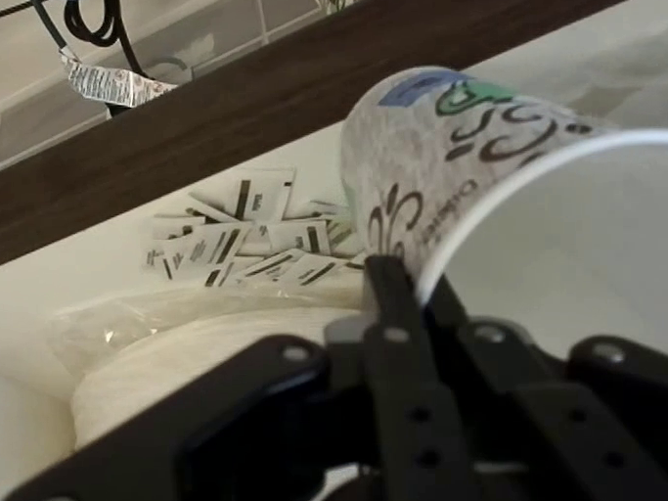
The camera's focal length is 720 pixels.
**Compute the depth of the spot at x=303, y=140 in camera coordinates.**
roughly 10.7 in

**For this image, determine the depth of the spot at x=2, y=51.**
roughly 36.8 in

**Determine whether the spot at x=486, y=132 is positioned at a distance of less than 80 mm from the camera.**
no

